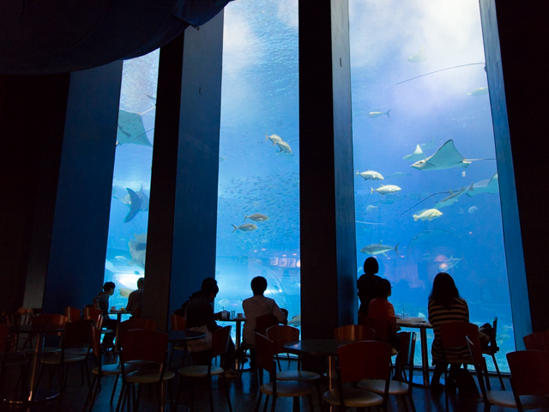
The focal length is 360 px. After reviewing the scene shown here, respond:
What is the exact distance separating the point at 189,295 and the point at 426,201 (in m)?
44.6

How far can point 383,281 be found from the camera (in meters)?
3.81

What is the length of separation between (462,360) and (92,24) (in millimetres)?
4177

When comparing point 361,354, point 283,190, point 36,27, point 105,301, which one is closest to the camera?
point 361,354

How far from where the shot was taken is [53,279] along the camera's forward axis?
19.5 ft

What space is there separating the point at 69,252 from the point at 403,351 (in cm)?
560

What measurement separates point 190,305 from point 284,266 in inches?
1085

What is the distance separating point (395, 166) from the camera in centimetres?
4589

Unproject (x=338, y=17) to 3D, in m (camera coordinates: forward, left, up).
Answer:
(5.02, -0.90, 2.64)

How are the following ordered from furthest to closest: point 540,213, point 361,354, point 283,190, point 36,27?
1. point 283,190
2. point 540,213
3. point 36,27
4. point 361,354

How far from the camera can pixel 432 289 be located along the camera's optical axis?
3.56m

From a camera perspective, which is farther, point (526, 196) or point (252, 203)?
point (252, 203)

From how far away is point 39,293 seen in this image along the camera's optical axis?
580cm

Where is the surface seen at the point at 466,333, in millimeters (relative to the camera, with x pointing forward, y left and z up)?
(3066, -1648, -1095)

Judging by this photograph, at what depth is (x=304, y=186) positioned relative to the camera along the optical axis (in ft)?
14.5

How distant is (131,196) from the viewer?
2662 centimetres

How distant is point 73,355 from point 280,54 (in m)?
23.6

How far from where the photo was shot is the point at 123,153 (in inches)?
1361

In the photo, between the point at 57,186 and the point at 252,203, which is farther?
the point at 252,203

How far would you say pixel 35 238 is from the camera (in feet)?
19.9

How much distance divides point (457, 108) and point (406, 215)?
12.0 meters

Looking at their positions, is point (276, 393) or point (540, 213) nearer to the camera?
point (276, 393)

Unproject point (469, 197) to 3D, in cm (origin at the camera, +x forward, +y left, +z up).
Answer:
(4140, -2265, 95)
